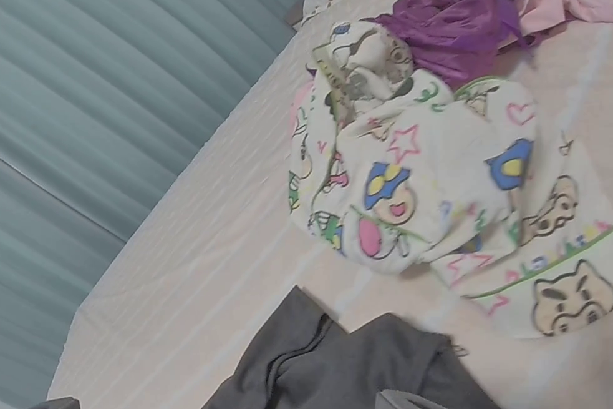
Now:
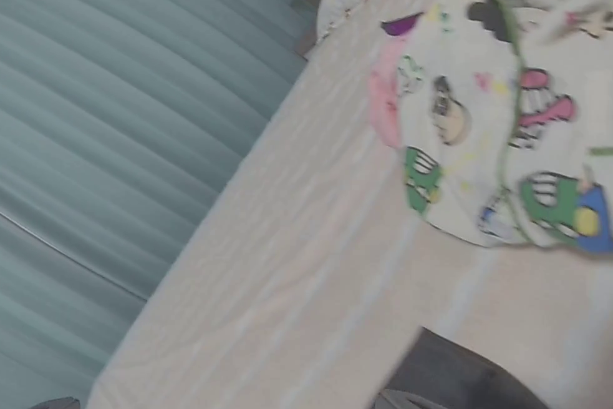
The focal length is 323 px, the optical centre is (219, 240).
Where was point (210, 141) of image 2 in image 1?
[195, 100]
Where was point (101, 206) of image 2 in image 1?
[90, 153]
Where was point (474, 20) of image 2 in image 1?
[326, 105]
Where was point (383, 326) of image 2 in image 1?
[262, 277]
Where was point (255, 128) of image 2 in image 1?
[238, 91]
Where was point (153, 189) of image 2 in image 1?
[139, 140]
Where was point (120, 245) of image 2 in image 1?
[105, 189]
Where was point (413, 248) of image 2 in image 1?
[290, 232]
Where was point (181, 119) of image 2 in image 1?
[169, 77]
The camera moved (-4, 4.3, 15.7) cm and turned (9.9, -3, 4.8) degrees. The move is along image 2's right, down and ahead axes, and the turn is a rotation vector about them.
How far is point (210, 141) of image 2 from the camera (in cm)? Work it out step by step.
Same point in image 1: (195, 100)
Lens distortion: too large to triangulate
Depth ≈ 138.0 cm
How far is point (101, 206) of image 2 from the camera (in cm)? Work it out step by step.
Same point in image 1: (90, 153)
Lens distortion: too large to triangulate
Depth ≈ 136.7 cm
